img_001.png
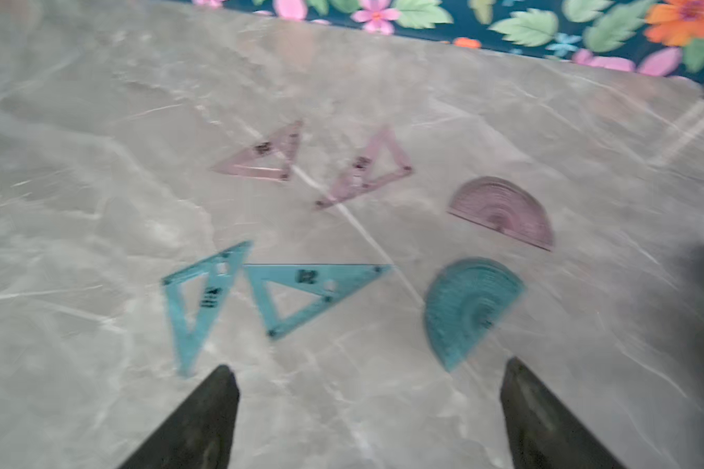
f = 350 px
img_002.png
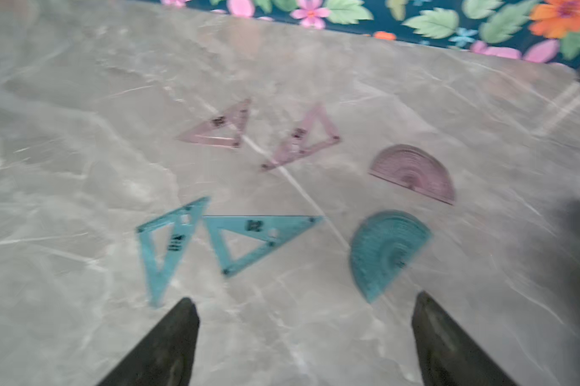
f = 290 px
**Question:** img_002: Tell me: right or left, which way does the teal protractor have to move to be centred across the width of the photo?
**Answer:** Left.

